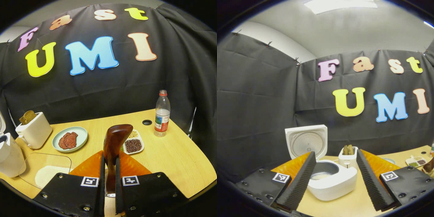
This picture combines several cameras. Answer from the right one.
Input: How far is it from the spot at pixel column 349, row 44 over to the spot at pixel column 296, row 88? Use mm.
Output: Approximately 2594 millimeters.
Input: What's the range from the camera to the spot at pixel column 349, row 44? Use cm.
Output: The camera is 240.0 centimeters from the spot at pixel column 349, row 44.
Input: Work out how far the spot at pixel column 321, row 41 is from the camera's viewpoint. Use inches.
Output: The camera is 101.4 inches from the spot at pixel column 321, row 41.
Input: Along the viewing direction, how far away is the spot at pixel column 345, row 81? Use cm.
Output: Depth: 104.2 centimeters.
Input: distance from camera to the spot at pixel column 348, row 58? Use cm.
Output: Around 108.0 centimeters.
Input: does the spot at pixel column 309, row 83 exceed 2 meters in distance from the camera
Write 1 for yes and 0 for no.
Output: 0
